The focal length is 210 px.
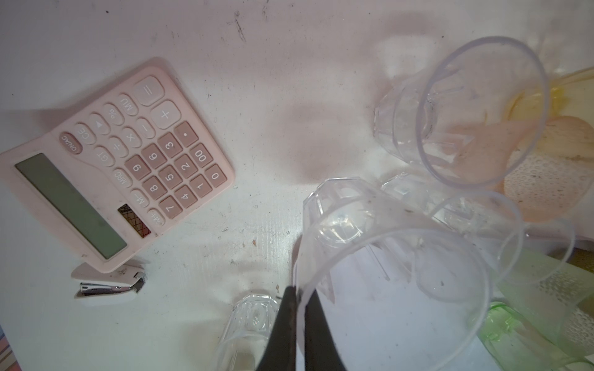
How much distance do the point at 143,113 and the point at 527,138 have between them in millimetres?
290

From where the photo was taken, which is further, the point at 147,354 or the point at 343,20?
the point at 147,354

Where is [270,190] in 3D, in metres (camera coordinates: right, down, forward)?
(-0.030, 0.008, 0.221)

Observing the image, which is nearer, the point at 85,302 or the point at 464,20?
the point at 464,20

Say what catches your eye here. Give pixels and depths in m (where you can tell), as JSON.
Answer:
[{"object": "pink calculator", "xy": [118, 161], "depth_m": 0.184}, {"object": "clear faceted glass", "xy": [370, 244]}, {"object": "small white stapler", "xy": [106, 286], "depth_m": 0.216}]

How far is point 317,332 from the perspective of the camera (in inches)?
2.65

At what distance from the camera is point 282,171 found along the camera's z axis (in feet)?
0.709

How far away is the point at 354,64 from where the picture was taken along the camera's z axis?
19.6cm

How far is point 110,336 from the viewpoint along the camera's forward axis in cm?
25.3

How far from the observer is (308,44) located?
0.190m

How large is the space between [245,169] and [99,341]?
27.5 centimetres

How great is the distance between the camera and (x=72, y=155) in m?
0.176

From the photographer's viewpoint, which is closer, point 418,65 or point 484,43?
point 484,43

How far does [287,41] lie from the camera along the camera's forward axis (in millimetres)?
188

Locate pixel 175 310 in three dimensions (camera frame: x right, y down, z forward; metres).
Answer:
(-0.149, 0.145, 0.250)

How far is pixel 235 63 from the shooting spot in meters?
0.190

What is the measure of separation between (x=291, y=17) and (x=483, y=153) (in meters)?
0.189

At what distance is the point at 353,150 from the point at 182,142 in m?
0.166
